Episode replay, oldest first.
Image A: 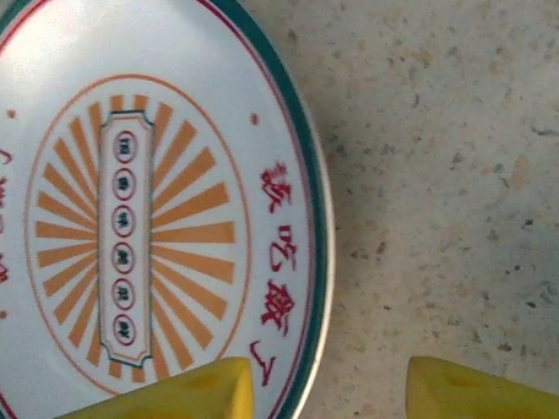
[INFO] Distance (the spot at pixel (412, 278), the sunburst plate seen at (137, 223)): 4 in
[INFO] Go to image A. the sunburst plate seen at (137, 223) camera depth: 7 in
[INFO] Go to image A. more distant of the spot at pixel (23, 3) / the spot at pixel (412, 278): The spot at pixel (23, 3)
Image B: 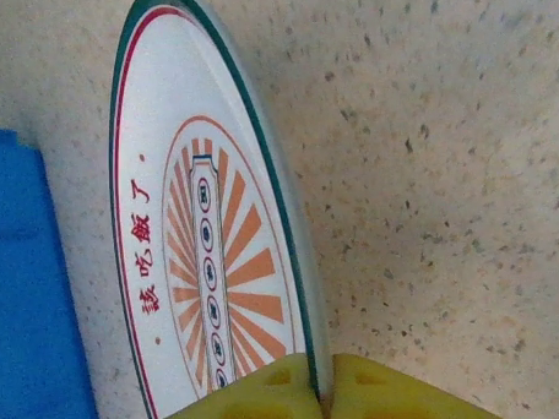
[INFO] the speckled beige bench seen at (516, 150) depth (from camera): 5 in
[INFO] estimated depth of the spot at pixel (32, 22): 13 in
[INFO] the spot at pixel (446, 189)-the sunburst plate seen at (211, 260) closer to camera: The spot at pixel (446, 189)
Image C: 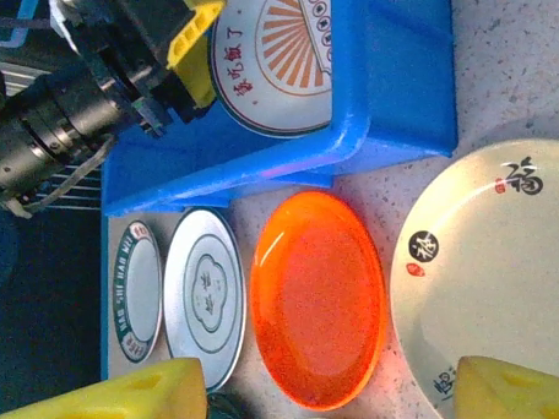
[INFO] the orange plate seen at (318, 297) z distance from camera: 14 in
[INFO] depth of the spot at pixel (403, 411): 11 in
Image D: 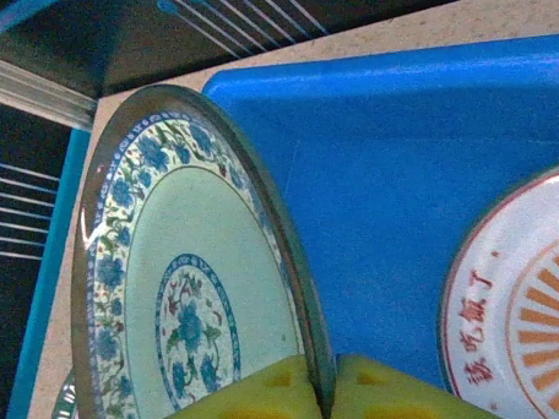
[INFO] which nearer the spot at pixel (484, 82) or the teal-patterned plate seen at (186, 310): The teal-patterned plate seen at (186, 310)
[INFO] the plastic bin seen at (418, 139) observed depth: 12 in
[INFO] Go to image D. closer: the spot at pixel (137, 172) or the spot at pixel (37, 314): The spot at pixel (137, 172)
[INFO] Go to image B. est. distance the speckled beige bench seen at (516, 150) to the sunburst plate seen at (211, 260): 4 in
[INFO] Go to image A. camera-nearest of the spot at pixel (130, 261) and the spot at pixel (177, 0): The spot at pixel (177, 0)
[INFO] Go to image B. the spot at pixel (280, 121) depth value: 7 in
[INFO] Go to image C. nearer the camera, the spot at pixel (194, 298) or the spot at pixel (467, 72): The spot at pixel (467, 72)
